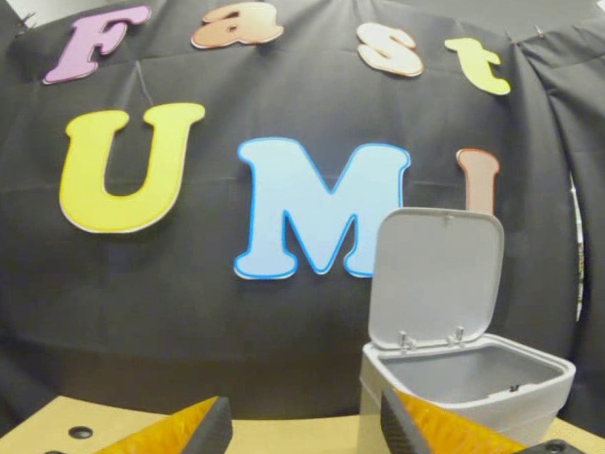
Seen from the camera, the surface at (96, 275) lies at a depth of 59.9 centimeters.
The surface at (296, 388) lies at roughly 65.9 centimeters from the camera.
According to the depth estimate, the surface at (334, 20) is 83.8 centimeters from the camera.
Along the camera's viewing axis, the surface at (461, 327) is 43.5 centimeters out.
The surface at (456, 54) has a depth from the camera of 94.6 centimeters.
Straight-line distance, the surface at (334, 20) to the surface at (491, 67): 66.8 centimeters.
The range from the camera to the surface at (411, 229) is 43.5 centimeters.
